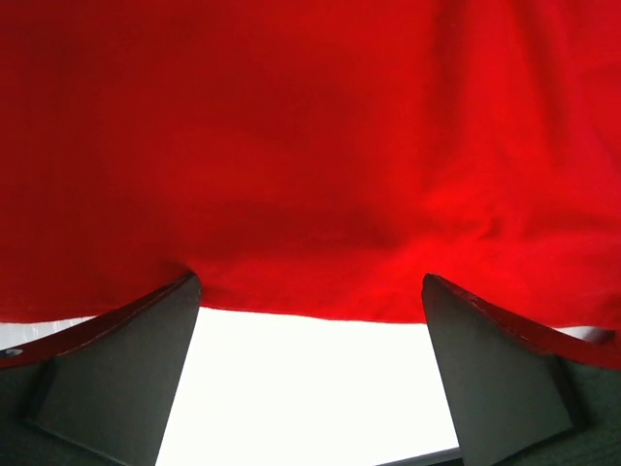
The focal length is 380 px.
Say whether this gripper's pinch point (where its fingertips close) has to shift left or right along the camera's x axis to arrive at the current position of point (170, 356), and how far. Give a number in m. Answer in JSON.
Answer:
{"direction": "left", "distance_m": 0.043}

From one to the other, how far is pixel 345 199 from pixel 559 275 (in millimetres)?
160

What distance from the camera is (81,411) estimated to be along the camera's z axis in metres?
0.075

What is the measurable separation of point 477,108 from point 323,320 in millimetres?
114

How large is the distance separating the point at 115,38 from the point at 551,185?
0.189 metres

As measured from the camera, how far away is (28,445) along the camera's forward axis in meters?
0.065

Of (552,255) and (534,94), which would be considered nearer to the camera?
(534,94)

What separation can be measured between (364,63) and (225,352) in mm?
133

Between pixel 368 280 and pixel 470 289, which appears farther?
pixel 470 289

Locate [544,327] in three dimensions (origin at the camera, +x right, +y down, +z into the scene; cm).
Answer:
(5.6, 2.1, 9.2)

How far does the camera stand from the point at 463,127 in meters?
0.149

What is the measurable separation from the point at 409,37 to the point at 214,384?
169 mm

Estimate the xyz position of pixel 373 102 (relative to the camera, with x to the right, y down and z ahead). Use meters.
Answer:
(0.021, -0.048, 0.133)

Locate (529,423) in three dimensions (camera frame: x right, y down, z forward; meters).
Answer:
(0.044, 0.037, 0.076)

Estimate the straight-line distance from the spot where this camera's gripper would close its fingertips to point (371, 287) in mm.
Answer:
40

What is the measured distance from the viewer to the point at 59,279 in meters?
0.122

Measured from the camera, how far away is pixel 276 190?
5.50 inches

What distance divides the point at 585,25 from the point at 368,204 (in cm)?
10.6

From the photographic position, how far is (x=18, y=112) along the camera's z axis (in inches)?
3.95

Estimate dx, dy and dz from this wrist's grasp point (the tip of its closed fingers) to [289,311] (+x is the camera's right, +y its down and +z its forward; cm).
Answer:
(-0.8, 1.5, 1.9)

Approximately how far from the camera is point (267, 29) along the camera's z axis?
109 mm

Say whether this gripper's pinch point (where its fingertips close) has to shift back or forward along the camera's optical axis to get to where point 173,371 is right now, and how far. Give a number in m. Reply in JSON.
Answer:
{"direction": "back", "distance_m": 0.027}

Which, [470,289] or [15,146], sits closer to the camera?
[15,146]

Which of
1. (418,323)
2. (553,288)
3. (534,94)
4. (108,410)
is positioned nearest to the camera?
(108,410)

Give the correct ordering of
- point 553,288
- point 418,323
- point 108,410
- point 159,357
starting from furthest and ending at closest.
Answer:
1. point 553,288
2. point 418,323
3. point 159,357
4. point 108,410

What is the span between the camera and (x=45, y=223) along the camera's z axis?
118 millimetres

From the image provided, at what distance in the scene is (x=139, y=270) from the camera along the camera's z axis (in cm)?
13.2
